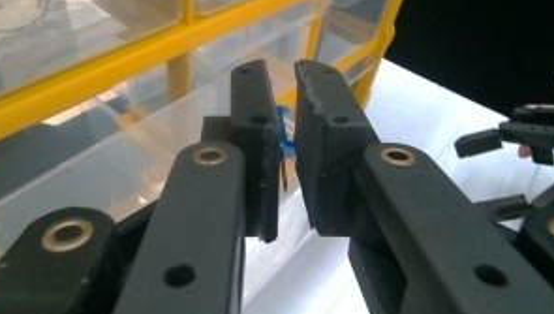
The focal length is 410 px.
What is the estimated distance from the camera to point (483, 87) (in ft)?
3.102

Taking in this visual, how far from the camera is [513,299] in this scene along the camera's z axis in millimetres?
52

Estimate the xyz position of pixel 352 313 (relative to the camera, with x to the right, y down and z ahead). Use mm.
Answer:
(58, 122, 332)

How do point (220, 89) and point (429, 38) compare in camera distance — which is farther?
point (429, 38)

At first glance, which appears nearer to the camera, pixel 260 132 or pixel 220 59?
pixel 260 132

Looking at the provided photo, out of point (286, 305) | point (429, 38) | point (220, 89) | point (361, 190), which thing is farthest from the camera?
point (429, 38)

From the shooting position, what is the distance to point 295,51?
28.6 cm

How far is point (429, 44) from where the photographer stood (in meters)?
0.968

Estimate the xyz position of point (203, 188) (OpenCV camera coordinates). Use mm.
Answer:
(-13, 5, 70)

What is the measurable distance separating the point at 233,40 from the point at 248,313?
20.8 cm

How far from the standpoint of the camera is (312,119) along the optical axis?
9.5 cm

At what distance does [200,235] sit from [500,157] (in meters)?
0.513

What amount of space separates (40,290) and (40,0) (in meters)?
0.113

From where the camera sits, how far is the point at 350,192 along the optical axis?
0.091m

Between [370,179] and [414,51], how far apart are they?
3.303 ft

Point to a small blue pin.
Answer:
(284, 141)

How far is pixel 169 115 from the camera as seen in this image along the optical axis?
180mm

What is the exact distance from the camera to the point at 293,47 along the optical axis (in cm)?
28.1
